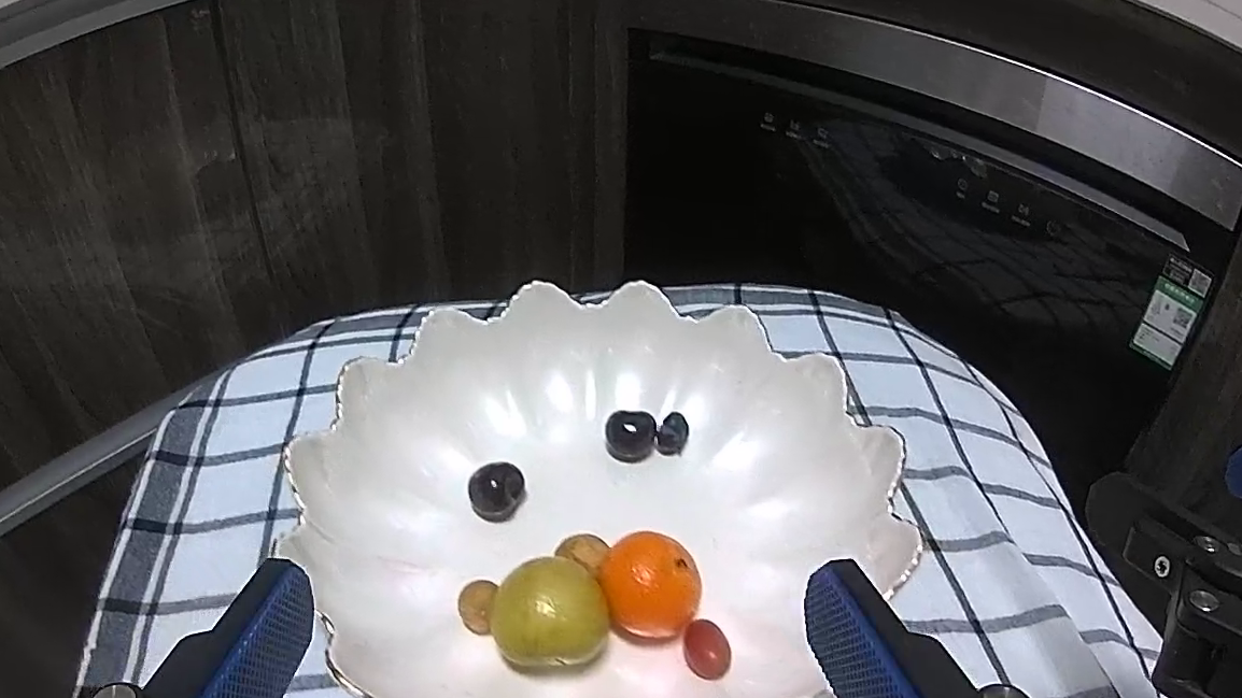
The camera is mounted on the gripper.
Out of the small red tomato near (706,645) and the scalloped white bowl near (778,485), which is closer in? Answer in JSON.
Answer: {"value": "small red tomato"}
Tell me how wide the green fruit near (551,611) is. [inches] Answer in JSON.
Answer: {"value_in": 1.8}
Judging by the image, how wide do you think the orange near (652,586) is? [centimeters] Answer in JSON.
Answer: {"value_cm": 4.0}
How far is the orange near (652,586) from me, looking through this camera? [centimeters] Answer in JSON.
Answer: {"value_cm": 26.2}
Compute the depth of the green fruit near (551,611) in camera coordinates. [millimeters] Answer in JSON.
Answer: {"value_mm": 246}
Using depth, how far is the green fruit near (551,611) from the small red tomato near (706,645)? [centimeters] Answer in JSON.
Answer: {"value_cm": 7.1}
